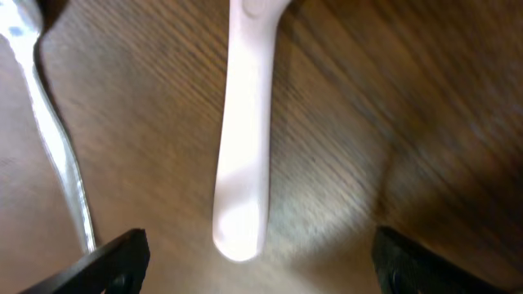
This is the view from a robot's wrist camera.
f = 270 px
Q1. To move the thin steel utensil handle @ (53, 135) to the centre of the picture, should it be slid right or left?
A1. right

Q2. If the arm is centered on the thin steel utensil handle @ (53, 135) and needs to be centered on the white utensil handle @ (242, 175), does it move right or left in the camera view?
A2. right

